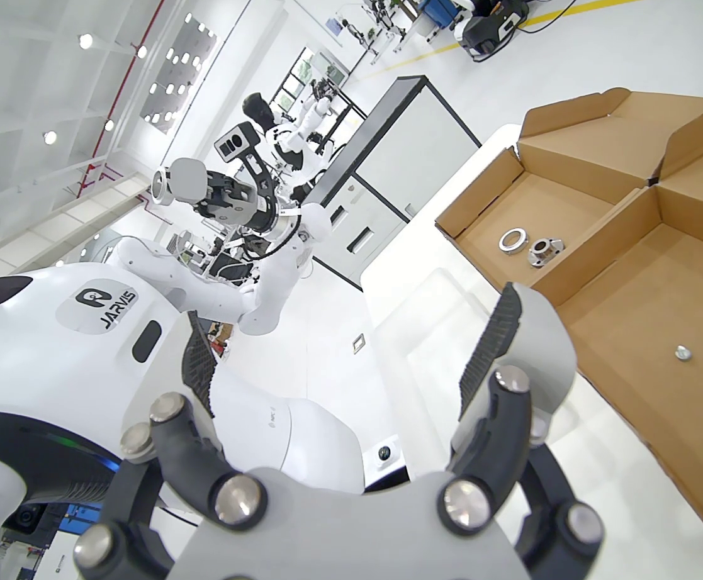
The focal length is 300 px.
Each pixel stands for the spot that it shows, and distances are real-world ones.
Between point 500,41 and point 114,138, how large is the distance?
5.826 metres

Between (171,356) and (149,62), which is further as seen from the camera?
(149,62)

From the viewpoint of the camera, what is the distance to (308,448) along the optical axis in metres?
0.493

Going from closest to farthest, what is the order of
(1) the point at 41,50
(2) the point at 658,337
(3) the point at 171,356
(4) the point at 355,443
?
(3) the point at 171,356
(2) the point at 658,337
(4) the point at 355,443
(1) the point at 41,50

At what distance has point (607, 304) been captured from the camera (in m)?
0.372

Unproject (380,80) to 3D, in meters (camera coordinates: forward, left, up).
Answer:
(4.274, -0.385, 3.023)

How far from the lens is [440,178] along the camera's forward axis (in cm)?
109.0

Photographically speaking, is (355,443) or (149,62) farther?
(149,62)

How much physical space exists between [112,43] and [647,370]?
20.214 ft

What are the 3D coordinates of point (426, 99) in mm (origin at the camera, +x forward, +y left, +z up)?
(967, -237, 622)

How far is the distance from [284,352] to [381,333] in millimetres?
2626

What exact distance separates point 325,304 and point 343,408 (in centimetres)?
127.3

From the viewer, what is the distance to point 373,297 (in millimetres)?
858

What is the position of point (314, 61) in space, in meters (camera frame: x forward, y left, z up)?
(4.278, 0.553, 3.285)

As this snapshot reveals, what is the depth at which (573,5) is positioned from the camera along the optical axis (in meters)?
2.229

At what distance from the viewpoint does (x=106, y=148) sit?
16.387ft

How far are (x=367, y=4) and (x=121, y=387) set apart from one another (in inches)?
215.64

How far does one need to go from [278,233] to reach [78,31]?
206.64 inches

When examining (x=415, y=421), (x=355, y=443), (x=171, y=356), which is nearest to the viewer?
(x=171, y=356)

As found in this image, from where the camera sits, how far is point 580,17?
6.784ft

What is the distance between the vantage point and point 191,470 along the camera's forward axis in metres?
0.061

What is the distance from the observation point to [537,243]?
48.9cm

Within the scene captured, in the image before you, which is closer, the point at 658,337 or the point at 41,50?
the point at 658,337
